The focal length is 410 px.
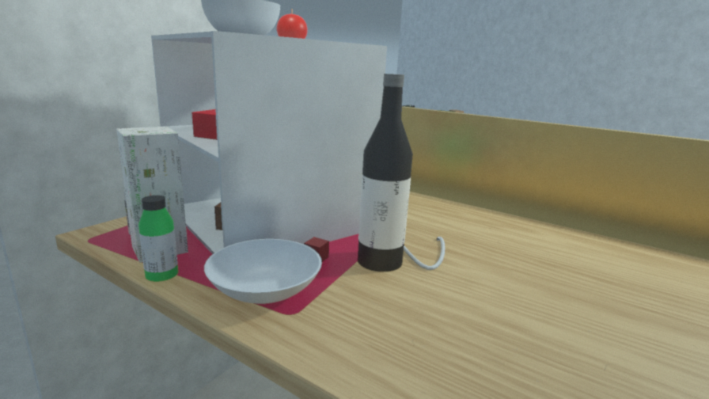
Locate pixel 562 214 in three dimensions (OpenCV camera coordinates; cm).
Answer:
(49.4, 3.5, 97.0)

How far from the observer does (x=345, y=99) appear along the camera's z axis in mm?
684

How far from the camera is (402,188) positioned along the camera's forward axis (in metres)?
0.614

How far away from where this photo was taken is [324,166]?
69.7 centimetres

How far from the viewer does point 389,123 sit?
59.6 cm

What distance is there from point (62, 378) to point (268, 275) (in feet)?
2.657

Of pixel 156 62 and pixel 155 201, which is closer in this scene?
pixel 155 201

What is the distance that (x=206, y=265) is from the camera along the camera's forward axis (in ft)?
1.824

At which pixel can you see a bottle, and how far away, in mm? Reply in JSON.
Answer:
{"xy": [385, 184], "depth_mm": 604}

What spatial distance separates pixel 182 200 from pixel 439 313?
0.430 meters

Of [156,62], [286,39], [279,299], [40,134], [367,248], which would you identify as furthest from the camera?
[40,134]

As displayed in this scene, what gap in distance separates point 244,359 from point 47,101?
77.6 cm

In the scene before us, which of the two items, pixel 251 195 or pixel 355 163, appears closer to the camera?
pixel 251 195

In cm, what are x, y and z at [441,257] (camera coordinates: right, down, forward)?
(14.9, 9.9, 69.6)

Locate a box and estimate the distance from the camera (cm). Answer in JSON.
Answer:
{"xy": [152, 176], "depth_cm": 61.4}

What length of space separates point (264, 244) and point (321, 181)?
144 mm

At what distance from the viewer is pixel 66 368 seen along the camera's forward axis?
1032 mm

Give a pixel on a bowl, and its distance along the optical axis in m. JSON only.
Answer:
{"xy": [241, 15], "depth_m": 0.609}

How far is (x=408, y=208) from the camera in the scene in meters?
0.947

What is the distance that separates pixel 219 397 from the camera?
1404 mm
